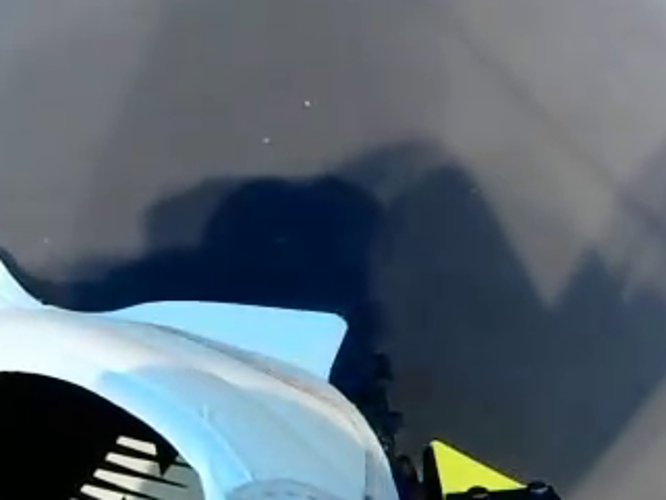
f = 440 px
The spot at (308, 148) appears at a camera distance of 17 cm.
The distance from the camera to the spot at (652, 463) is 17 cm.
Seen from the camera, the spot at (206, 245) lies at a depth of 16 cm.
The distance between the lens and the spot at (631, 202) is 18 cm.
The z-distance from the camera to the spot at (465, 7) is 18 cm.
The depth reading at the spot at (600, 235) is 17 cm.
